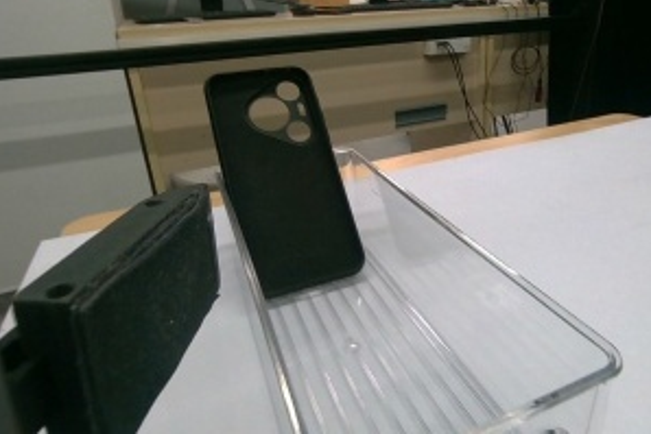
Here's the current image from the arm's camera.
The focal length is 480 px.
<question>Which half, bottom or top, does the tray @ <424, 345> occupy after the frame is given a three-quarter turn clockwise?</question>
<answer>top</answer>
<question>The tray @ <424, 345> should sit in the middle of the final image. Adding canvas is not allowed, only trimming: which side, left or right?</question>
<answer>left</answer>
